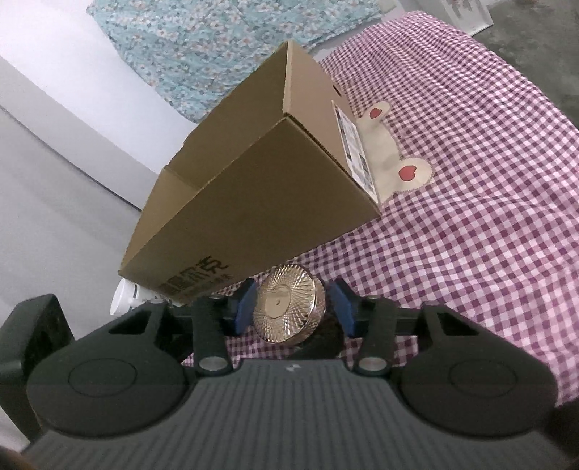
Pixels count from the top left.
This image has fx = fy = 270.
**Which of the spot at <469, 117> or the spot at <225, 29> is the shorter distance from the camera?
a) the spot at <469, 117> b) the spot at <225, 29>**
a

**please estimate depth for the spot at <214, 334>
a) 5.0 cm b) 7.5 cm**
b

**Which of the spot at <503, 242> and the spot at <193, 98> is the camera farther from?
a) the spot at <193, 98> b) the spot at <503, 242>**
a

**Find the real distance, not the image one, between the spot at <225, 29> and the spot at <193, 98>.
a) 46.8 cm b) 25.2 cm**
a

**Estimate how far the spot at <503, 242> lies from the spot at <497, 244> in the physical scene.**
0.5 cm

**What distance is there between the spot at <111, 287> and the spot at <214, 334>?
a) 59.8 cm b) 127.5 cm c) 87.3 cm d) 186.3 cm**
b

